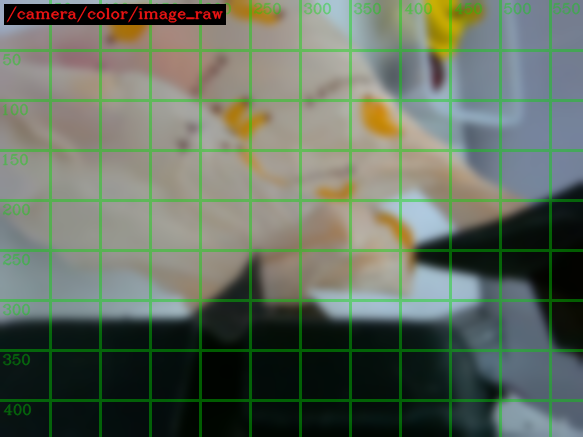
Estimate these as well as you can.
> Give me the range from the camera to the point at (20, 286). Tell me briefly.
It's 12.9 inches away.
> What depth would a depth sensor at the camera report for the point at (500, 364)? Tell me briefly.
28.8 inches.
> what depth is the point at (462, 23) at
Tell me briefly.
Its depth is about 23.9 inches.
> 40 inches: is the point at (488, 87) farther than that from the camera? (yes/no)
no
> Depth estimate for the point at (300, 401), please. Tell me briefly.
The point at (300, 401) sits about 1.2 inches away.
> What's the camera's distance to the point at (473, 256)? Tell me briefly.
The camera is 7.1 inches from the point at (473, 256).
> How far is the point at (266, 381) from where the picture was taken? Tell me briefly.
About 1.2 inches from the camera.
